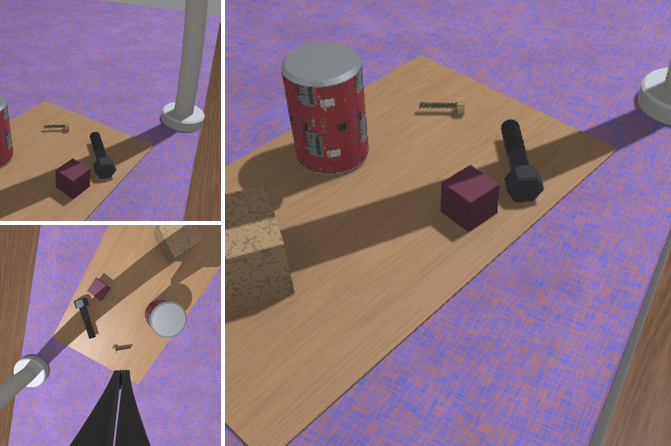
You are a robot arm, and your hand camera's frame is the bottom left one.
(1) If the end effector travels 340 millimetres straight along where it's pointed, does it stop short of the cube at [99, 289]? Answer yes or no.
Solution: No.
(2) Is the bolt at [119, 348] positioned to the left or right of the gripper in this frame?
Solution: Left.
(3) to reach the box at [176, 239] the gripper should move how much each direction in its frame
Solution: Right: 101 millimetres, up: 195 millimetres and forward: 215 millimetres.
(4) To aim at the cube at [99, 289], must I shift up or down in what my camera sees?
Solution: Up.
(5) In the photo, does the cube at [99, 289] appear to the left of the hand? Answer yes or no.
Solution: Yes.
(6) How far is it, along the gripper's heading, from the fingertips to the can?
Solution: Around 172 millimetres.
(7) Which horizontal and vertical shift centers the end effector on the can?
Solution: Right: 78 millimetres and up: 39 millimetres.
